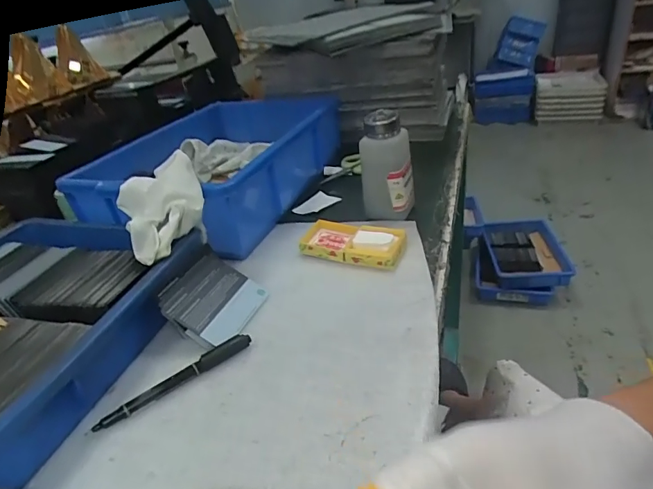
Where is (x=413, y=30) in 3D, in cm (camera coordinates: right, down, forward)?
(12.6, -31.0, 64.8)

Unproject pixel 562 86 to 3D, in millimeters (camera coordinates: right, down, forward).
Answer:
(1150, -772, 2180)

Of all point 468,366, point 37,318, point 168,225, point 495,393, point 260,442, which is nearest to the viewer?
point 260,442

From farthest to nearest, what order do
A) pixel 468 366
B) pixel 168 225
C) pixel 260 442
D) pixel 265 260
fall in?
pixel 468 366
pixel 265 260
pixel 168 225
pixel 260 442

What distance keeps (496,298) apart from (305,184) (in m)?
1.090

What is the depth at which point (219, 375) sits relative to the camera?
36.1 cm

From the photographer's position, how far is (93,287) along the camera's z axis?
1.292 ft

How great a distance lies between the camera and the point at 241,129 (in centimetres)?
78.4

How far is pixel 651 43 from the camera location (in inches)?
80.78

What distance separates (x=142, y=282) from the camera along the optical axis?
0.382m

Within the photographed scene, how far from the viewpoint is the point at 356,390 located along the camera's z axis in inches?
13.20

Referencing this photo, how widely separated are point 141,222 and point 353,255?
0.208 m

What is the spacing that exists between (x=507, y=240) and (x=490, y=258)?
0.087m

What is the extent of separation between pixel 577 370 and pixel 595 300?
35.2cm

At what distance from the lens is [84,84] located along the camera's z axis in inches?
30.54

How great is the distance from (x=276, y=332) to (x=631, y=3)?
2.557 metres

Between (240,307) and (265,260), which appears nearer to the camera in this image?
(240,307)

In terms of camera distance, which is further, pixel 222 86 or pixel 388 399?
pixel 222 86

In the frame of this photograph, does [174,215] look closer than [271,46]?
Yes

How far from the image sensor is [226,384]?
0.353 metres

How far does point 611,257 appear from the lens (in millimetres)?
1581

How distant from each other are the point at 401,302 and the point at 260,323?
13.0 centimetres

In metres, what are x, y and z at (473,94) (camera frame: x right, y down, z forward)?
(0.842, -0.858, 2.556)
